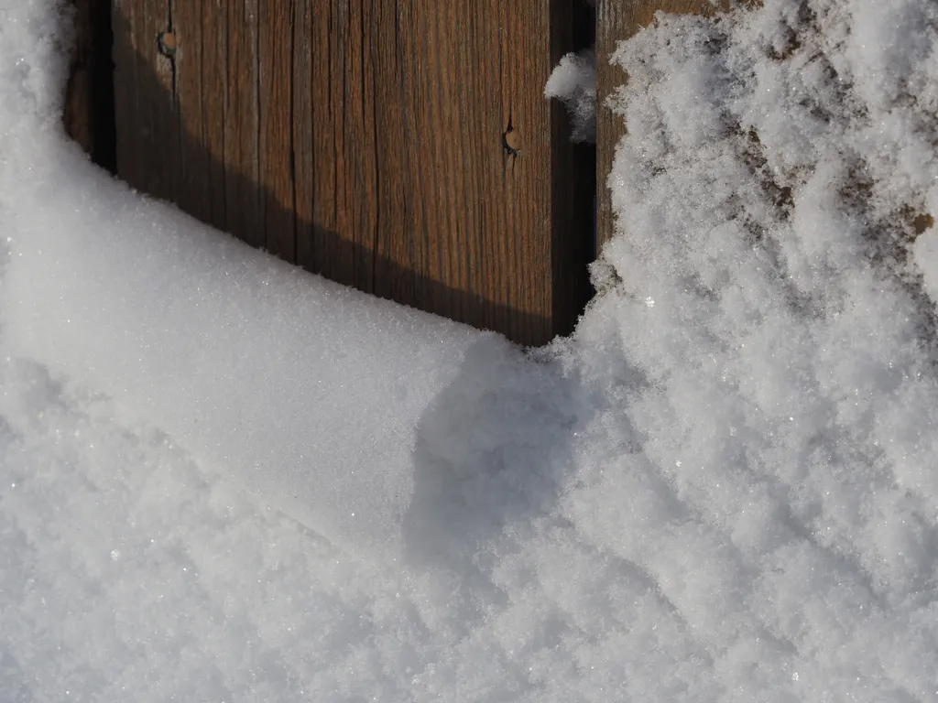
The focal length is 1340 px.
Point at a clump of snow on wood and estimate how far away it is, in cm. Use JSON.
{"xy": [576, 91], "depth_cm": 42.2}
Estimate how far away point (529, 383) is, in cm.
42.8
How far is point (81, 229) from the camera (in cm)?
45.6
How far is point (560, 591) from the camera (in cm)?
41.5
